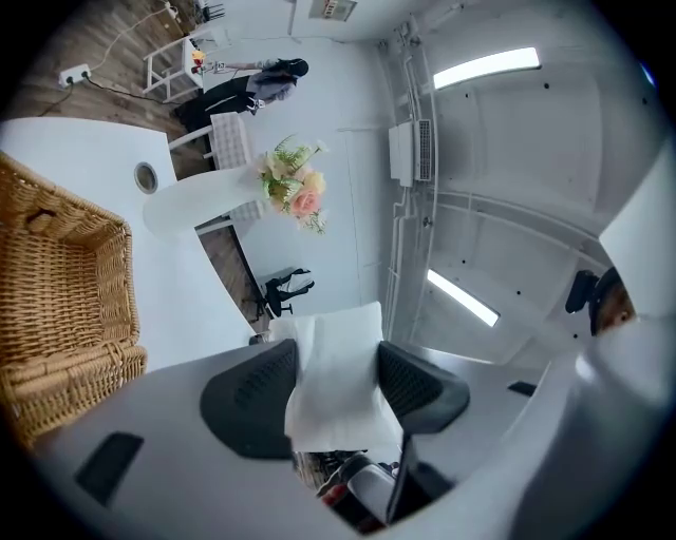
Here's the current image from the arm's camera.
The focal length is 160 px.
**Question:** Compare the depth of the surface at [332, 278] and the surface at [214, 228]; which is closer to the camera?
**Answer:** the surface at [214, 228]

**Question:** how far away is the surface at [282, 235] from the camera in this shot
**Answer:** around 2.53 m

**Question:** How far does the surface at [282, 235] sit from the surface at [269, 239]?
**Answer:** around 0.22 m

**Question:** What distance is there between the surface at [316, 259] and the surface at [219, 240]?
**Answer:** around 1.63 m

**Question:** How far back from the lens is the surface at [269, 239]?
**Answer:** around 2.49 m

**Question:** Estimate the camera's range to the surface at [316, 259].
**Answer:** around 2.93 m

